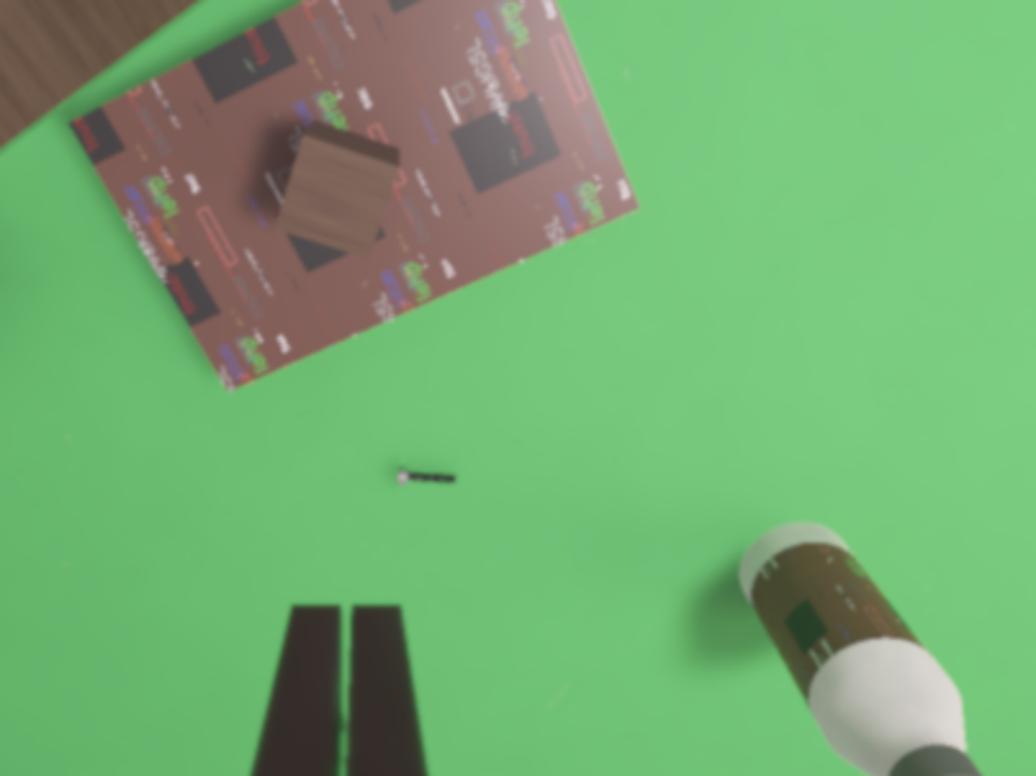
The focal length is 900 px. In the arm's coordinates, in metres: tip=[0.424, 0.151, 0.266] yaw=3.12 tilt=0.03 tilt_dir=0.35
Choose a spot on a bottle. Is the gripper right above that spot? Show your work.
Bottle: at (867, 679)
Going straight down, the gripper lands at: (381, 206)
Offset right in the picture ≈ 0.182 m
Offset up in the picture ≈ -0.160 m
Picture right, in the arm's axes = (cos(yaw), sin(yaw)) = (cos(3.12), sin(3.12)) = (-1.000, 0.022)
Picture up, in the arm's axes = (-sin(yaw), cos(yaw)) = (-0.022, -1.000)
Move = offset right × picture right + offset up × picture up = 0.182 × (-1.000, 0.022) + (-0.160) × (-0.022, -1.000) = (-0.178, 0.164) m
New position = tip + move = (0.424, 0.151) + (-0.178, 0.164) = (0.246, 0.315) m
Distance to move = √((-0.178)² + 0.164²) = 0.242 m
Lined up (within 0.02 m)? 0.242 ≥ 0.02, so no
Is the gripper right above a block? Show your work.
Block: at (340, 188)
Going straight down, the gripper lands at: (381, 206)
Offset right in the picture ≈ -0.014 m
Offset up in the picture ≈ 0.016 m
Picture right, in the arm's axes = (cos(yaw), sin(yaw)) = (cos(3.12), sin(3.12)) = (-1.000, 0.022)
Picture up, in the arm's axes = (-sin(yaw), cos(yaw)) = (-0.022, -1.000)
Move = offset right × picture right + offset up × picture up = -0.014 × (-1.000, 0.022) + 0.016 × (-0.022, -1.000) = (0.014, -0.016) m
New position = tip + move = (0.424, 0.151) + (0.014, -0.016) = (0.438, 0.135) m
Distance to move = √(0.014² + (-0.016)²) = 0.021 m
Lined up (within 0.02 m)? 0.021 ≥ 0.02, so no
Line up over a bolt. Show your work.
Bolt: at (425, 476)
Going straight down, the gripper lands at: (381, 206)
Offset right in the picture ≈ 0.020 m
Offset up in the picture ≈ -0.130 m
Picture right, in the arm's axes = (cos(yaw), sin(yaw)) = (cos(3.12), sin(3.12)) = (-1.000, 0.022)
Picture up, in the arm's axes = (-sin(yaw), cos(yaw)) = (-0.022, -1.000)
Move = offset right × picture right + offset up × picture up = 0.020 × (-1.000, 0.022) + (-0.130) × (-0.022, -1.000) = (-0.017, 0.130) m
New position = tip + move = (0.424, 0.151) + (-0.017, 0.130) = (0.407, 0.281) m
Distance to move = √((-0.017)² + 0.130²) = 0.131 m
Lined up already (within 0.02 m)? 0.131 ≥ 0.02, so no
